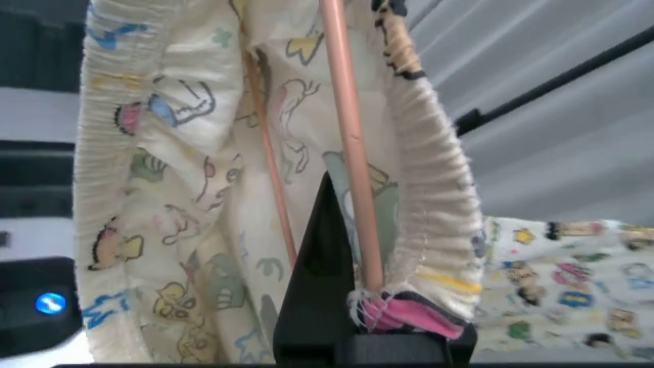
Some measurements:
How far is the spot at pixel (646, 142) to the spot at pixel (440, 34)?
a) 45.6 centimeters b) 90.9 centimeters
b) 90.9 centimeters
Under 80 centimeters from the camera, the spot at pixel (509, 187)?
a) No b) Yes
a) No
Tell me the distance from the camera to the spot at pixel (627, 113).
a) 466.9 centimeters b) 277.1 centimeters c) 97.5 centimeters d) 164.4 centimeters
c) 97.5 centimeters
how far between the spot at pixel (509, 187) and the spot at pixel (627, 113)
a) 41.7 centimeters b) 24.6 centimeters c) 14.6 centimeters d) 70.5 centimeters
a) 41.7 centimeters
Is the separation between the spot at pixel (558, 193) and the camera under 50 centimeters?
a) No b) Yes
a) No
